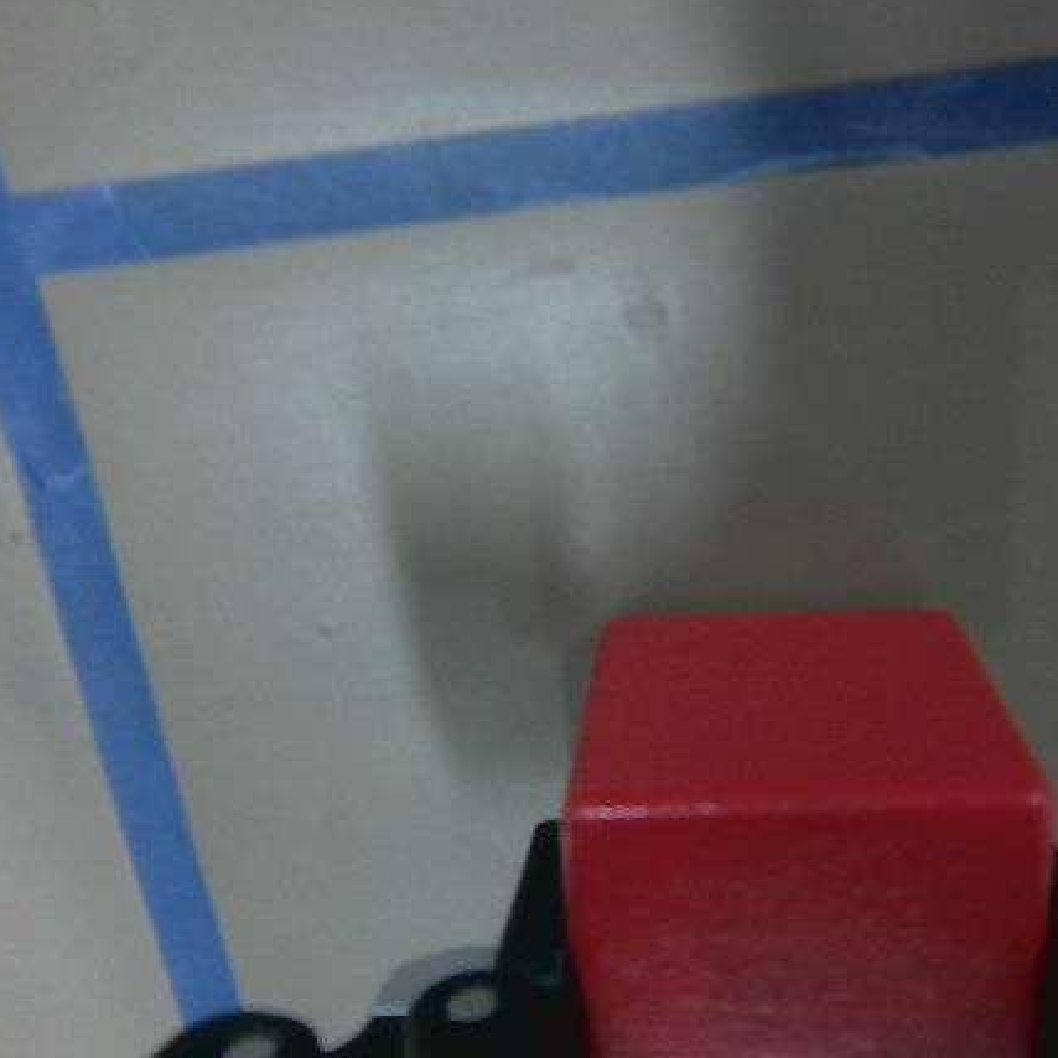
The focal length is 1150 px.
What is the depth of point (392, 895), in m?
0.176
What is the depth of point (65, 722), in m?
0.166
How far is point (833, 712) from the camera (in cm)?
13.4
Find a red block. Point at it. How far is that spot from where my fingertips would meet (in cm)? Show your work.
Where the fingertips would meet: pixel (784, 880), depth ≈ 16.0 cm
Red block: pixel (806, 821), depth ≈ 11.6 cm
Ahead = object depth − fingertip depth = 11.6 − 16.0 = -4.4 cm
Right of the fingertips ≈ -0.1 cm
Down from the fingertips ≈ -2.2 cm
Distance = √(ahead² + right² + down²) = √((-4.4)² + (-0.1)² + (-2.2)²) = 4.9 cm
